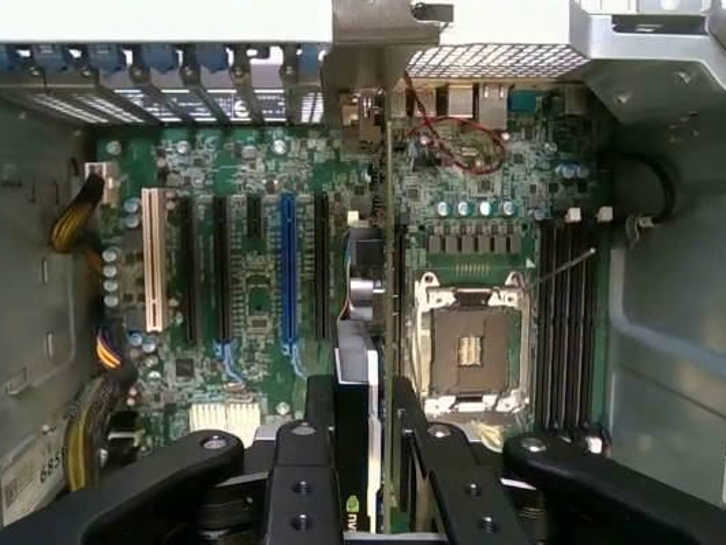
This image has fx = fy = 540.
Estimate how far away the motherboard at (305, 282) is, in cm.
33.8
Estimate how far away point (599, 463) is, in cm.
9.9
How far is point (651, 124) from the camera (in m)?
0.295
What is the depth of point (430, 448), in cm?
10.5
